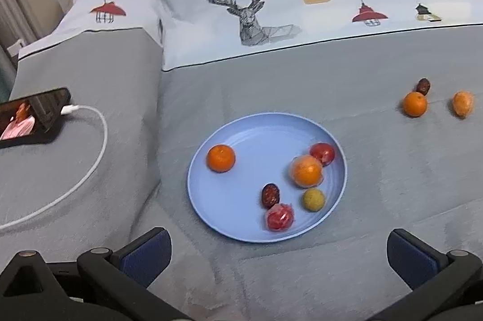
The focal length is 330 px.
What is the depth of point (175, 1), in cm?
63.0
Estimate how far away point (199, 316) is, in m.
0.284
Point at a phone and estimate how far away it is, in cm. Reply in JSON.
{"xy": [31, 119], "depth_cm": 29.5}
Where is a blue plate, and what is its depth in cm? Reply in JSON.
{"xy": [265, 141], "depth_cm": 45.5}
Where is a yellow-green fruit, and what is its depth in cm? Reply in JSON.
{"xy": [314, 200], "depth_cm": 37.6}
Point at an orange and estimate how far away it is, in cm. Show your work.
Position in the image: (220, 157)
Endpoints: (206, 158), (235, 158)
Apparent size = 235 - 206 = 29 px
Actual size ≈ 3.7 cm
Depth = focal length × actual size / apparent size = 330 × 3.7 / 29 = 42.1 cm
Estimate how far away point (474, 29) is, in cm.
60.0
